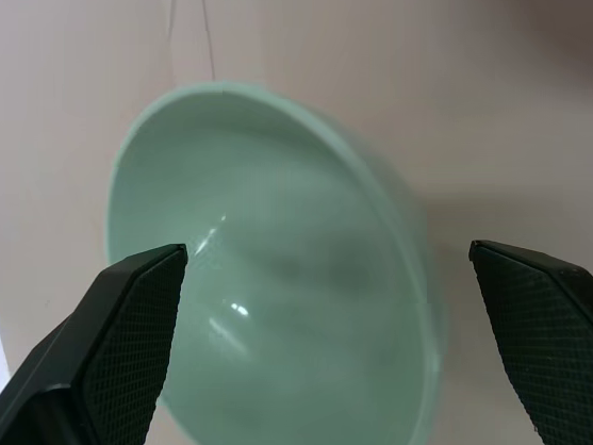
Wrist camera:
Is it the green bowl at (270, 281) or pixel (207, 34) that's closer to the camera? Answer: The green bowl at (270, 281)
From the viewpoint of this shot, is pixel (142, 292) under 2.2 inches away? Answer: No
So is pixel (207, 32) further from the camera than 4 inches, would you say? Answer: Yes
At what distance from the camera does pixel (122, 328) appear? Answer: Around 2.6 inches
How far would I have to move to get from pixel (152, 303) to the green bowl at (270, 281) in a straight line? Answer: Around 3.7 inches
